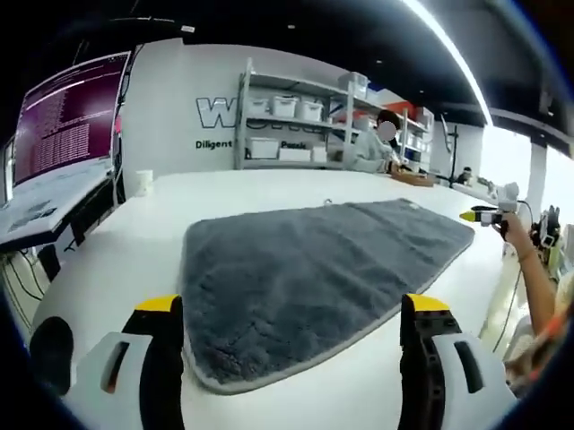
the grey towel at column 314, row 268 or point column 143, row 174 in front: the grey towel at column 314, row 268
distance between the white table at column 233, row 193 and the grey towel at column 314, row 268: 42.8 cm
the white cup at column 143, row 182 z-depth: 49.7 cm
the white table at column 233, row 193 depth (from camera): 58.3 cm
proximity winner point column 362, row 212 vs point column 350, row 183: point column 362, row 212
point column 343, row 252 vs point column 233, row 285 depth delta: 8.4 cm
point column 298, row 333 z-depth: 14.3 cm
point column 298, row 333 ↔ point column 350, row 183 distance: 84.6 cm
